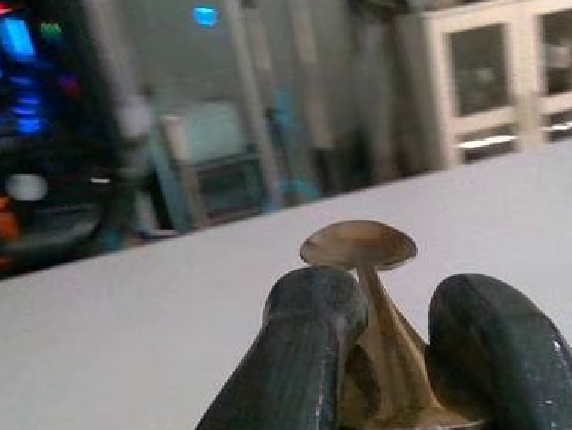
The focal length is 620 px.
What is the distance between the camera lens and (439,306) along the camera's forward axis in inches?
3.67

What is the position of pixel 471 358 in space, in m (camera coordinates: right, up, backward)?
(0.024, -0.019, -0.078)

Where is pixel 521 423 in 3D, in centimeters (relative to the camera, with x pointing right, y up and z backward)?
(2.5, -2.2, -6.2)

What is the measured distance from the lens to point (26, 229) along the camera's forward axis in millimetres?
915

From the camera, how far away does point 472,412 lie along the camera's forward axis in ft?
0.236

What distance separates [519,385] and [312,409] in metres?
0.024

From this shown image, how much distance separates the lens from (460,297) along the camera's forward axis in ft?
0.283

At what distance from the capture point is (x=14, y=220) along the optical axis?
0.940m

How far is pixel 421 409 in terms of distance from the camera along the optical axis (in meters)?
0.076

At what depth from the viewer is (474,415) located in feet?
0.233

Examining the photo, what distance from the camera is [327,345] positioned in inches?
2.87

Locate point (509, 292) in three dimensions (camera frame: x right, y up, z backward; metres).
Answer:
(0.032, -0.011, -0.085)

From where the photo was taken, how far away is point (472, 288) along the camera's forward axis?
8.7 centimetres
